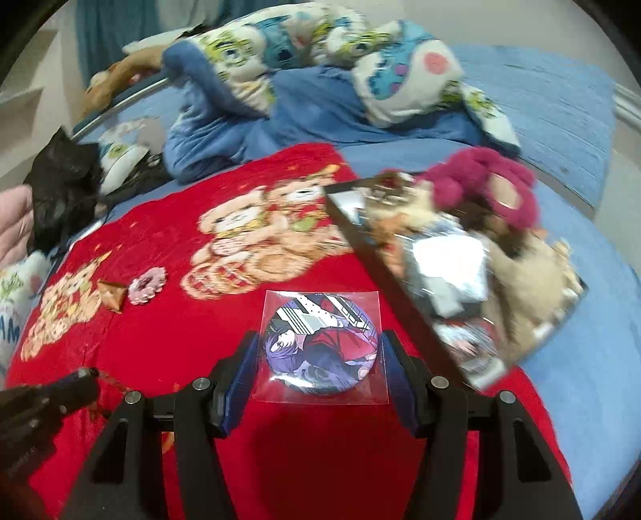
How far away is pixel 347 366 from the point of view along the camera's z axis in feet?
0.324

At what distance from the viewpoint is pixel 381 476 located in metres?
0.116

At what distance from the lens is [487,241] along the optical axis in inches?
6.85

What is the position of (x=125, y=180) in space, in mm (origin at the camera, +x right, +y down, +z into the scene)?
(-893, -421, 824)

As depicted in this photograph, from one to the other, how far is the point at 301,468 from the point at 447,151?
69.4 cm

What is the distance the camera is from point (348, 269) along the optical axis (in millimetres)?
261

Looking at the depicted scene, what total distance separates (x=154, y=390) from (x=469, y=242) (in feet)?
1.037

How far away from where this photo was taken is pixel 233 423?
0.216ft

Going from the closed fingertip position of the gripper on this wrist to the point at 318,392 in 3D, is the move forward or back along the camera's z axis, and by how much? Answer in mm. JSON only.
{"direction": "back", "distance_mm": 34}

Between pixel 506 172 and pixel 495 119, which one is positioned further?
pixel 495 119

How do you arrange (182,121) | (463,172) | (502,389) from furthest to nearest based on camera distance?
(182,121) → (463,172) → (502,389)

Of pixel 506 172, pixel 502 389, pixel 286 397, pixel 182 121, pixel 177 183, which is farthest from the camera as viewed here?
pixel 177 183

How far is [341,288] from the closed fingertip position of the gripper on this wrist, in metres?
0.117

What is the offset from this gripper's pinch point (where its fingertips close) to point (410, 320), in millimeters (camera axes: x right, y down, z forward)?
(70, 2, 51)

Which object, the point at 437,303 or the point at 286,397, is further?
the point at 437,303

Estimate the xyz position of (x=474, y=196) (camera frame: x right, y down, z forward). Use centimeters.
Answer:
(16.8, -8.2, 22.1)

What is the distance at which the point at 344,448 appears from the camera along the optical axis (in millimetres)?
135

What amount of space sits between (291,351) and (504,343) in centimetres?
16.0

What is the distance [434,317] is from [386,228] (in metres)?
0.101

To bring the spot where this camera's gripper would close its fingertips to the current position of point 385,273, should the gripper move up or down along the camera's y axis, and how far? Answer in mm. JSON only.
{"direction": "up", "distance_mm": 35}

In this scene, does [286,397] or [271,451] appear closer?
[286,397]

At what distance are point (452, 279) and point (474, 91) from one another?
2.591ft

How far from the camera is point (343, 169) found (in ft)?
1.504

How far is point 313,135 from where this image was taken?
0.645 meters

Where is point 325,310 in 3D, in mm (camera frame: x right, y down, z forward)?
(3, 18, 116)

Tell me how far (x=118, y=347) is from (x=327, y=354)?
11.22 inches

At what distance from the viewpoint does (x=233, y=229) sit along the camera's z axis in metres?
0.370
